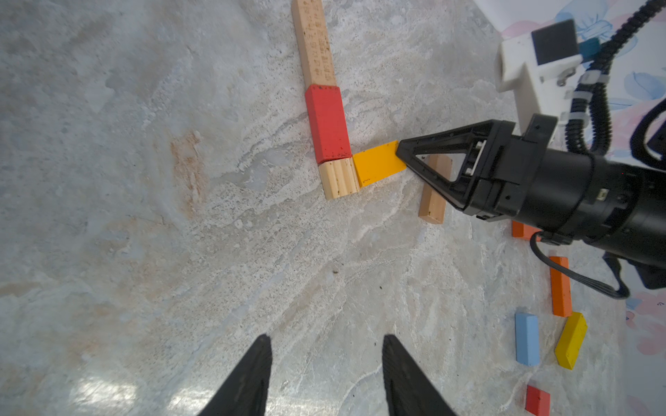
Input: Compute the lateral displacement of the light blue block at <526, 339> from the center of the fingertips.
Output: Right 27.2 cm.
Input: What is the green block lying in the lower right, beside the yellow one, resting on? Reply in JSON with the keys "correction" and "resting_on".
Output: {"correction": "The block beside the yellow one in the lower right is light blue, not green.", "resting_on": "a grey, stone-like surface"}
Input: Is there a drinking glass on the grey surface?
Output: No, there is no drinking glass on the surface.
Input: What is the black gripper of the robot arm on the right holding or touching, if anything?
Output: It is touching a yellow-orange block, which appears to be held at the tips of its fingers.
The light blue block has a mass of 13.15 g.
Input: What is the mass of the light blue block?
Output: The light blue block has a mass of 13.15 g.
